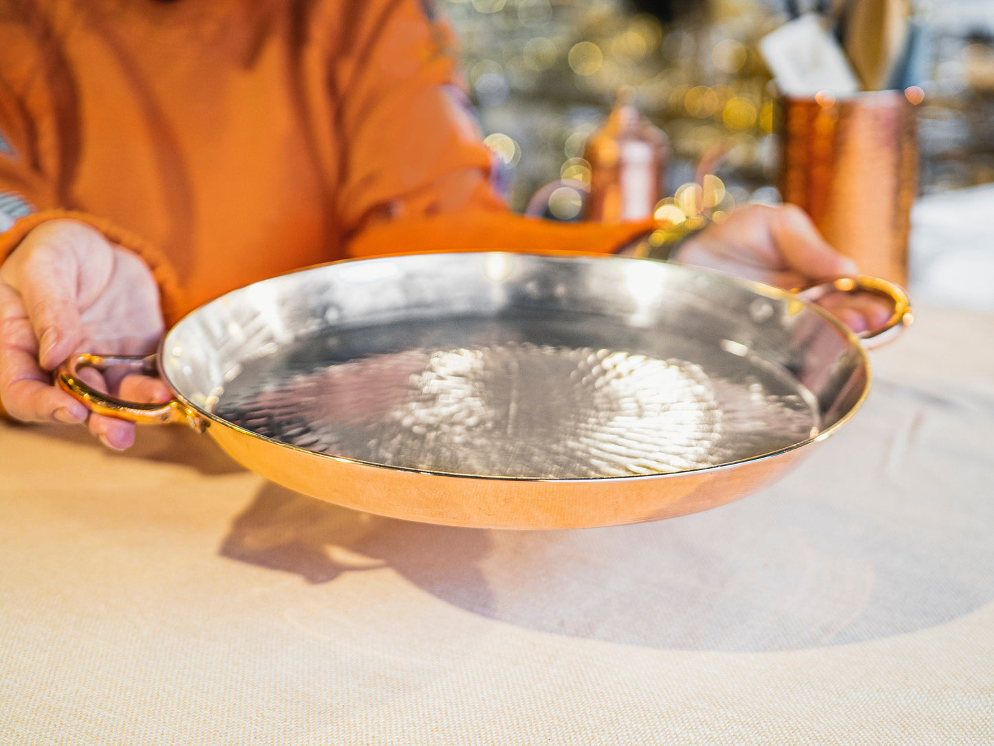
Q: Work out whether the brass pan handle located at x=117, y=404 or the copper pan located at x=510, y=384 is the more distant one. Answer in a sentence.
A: Comparing the copper pan located at x=510, y=384 and the brass pan handle located at x=117, y=404, the more distant object is the copper pan.
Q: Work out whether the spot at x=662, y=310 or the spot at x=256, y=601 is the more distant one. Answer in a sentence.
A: Comparing the spot at x=256, y=601 and the spot at x=662, y=310, the more distant object is the spot at x=662, y=310.
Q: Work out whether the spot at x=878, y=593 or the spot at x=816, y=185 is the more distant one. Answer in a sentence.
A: Comparing the spot at x=816, y=185 and the spot at x=878, y=593, the more distant object is the spot at x=816, y=185.
